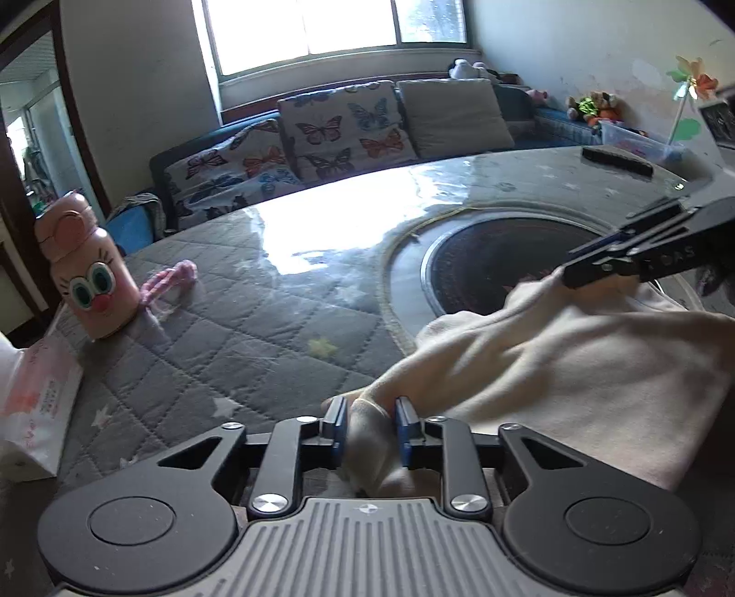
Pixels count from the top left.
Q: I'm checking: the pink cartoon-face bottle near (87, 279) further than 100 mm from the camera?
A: yes
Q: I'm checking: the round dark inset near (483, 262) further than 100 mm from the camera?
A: yes
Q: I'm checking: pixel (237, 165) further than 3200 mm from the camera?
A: no
